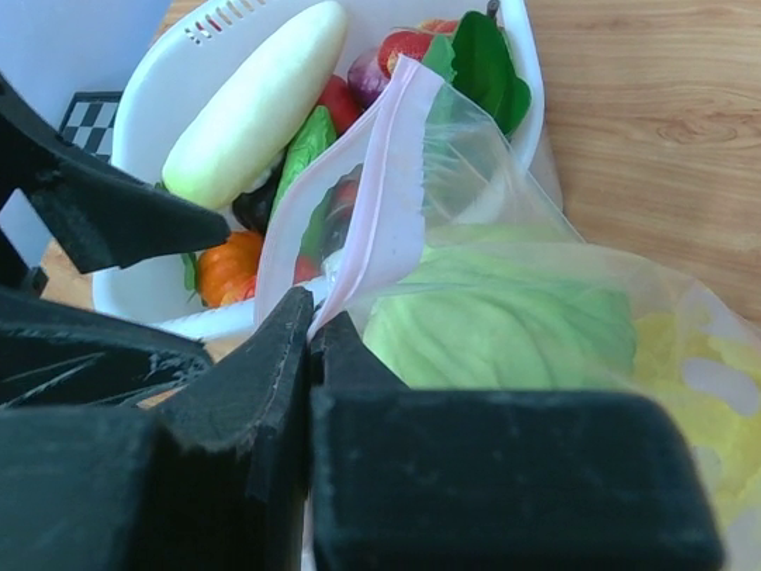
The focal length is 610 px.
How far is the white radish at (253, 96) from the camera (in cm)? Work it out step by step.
Physical size ≈ 6.8 cm
Edge pixels: (230, 77), (296, 132)
Apparent size = √((296 − 230)² + (132 − 77)²) = 86 px
Distance from the camera = focal length × physical size ÷ apparent size = 610 × 6.8 ÷ 86 = 48.2 cm
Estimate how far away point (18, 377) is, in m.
0.19
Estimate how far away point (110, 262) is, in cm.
27.7
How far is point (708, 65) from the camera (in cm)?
40.4
